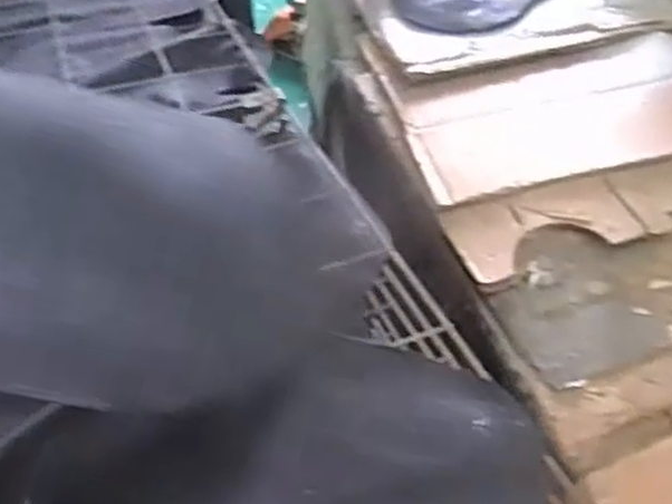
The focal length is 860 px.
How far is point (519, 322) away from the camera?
1.00 meters

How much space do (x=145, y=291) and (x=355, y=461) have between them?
0.17 meters

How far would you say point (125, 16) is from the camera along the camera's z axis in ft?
3.58

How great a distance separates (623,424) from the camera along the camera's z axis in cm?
86.8

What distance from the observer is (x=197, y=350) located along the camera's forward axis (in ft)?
1.34

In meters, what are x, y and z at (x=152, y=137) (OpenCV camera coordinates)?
(-0.092, -0.059, 0.443)

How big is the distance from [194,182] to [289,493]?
0.561 feet

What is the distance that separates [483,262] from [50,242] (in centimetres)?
73.2

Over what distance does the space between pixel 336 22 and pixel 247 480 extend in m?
1.34

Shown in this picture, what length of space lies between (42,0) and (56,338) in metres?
0.93

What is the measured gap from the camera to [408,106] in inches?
51.58

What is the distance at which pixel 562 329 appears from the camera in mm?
984

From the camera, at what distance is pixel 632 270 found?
1.01 m

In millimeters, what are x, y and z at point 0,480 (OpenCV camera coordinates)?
(-180, 121, 513)

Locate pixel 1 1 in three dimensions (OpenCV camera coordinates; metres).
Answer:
(-0.445, -0.339, 1.166)

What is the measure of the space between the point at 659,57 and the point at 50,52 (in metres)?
0.91

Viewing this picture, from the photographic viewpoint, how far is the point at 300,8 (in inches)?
90.26

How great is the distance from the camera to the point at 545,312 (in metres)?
1.00
